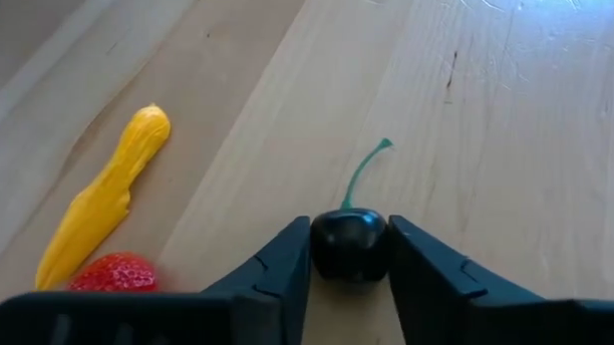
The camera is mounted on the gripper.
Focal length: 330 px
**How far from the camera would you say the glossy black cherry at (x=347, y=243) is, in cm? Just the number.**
9.2

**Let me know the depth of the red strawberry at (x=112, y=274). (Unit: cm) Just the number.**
8.9

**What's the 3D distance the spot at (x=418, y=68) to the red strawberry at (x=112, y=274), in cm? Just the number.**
13.2

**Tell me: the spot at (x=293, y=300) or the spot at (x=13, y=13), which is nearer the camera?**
spot at (x=293, y=300)

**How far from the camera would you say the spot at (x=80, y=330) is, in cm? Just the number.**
3.6

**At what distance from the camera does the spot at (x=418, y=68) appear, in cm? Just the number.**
13.5

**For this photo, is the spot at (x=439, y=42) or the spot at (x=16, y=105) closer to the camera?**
spot at (x=16, y=105)

